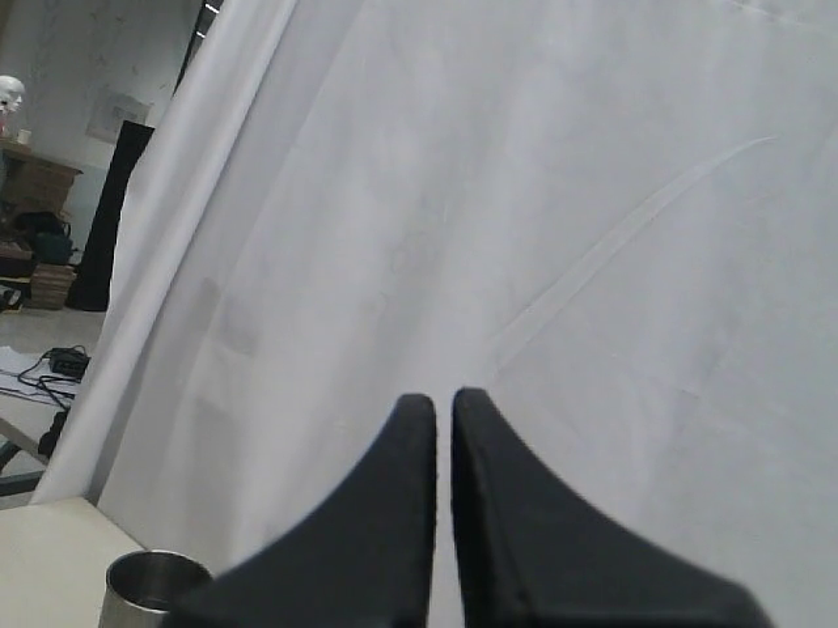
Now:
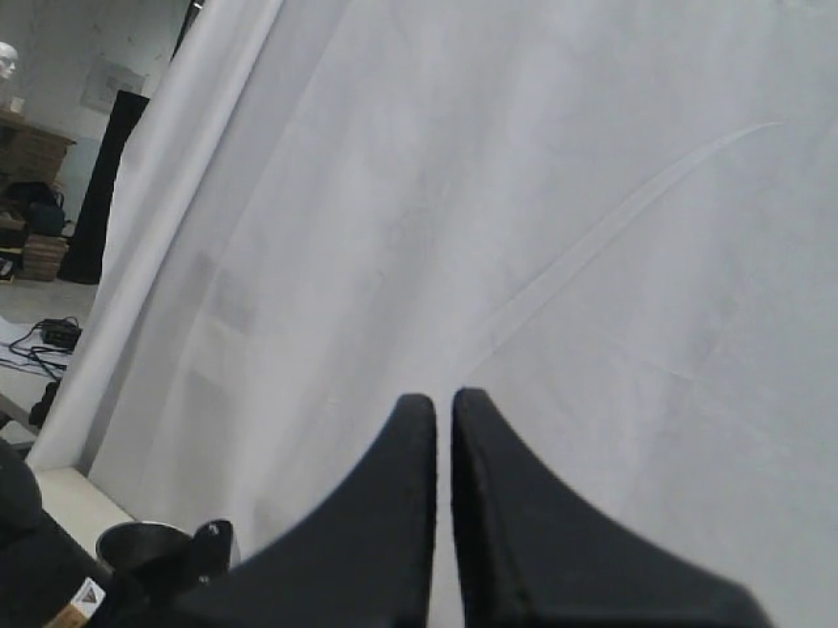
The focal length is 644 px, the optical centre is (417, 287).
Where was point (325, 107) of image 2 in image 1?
[326, 133]
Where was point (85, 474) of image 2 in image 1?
[95, 503]
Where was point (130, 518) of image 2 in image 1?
[140, 547]
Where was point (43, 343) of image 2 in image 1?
[52, 372]
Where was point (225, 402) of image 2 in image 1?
[233, 427]
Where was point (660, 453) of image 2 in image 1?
[670, 469]
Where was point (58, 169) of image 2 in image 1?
[64, 199]
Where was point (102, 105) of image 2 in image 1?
[108, 135]
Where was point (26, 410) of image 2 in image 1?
[35, 440]
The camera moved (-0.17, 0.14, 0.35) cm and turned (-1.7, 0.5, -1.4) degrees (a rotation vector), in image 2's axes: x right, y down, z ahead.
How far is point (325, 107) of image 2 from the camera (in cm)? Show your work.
Same point in image 1: (326, 133)
Lens distortion: small
With the camera's turn undone = (326, 133) rotated by (1.7, -0.5, 1.4) degrees = (324, 110)
Disparity in y = 110 − 107 = 3 px, too small to triangulate
Depth ≈ 77.1 cm
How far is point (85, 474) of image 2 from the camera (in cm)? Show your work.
Same point in image 1: (95, 503)
Lens distortion: small
With the camera's turn undone = (95, 503) rotated by (1.7, -0.5, 1.4) degrees = (86, 475)
Disparity in x = 86 − 85 = 1 px, too small to triangulate
Depth ≈ 95.0 cm
